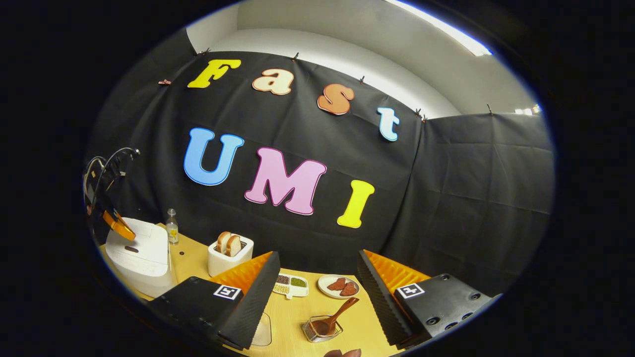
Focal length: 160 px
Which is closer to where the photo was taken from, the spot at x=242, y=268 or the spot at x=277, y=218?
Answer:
The spot at x=242, y=268
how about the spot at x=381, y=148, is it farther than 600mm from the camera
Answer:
Yes
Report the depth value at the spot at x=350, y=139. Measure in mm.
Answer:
867mm
